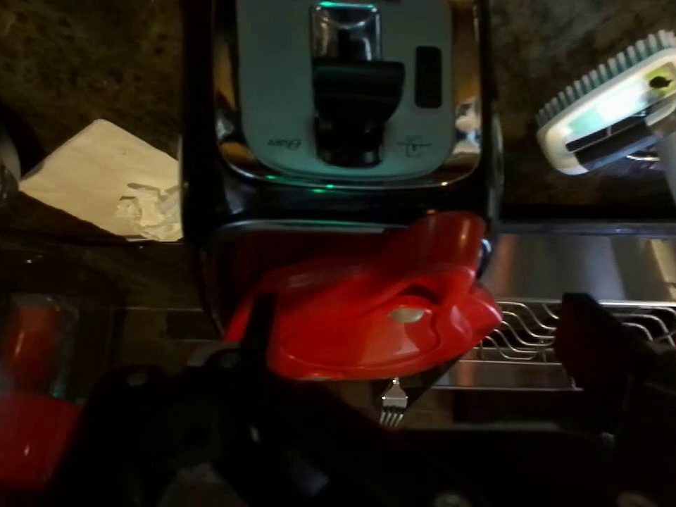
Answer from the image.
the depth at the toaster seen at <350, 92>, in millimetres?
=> Approximately 202 millimetres.
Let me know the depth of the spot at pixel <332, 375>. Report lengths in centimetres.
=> The depth is 31.7 centimetres.
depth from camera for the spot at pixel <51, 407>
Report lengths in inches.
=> It's 23.6 inches away.
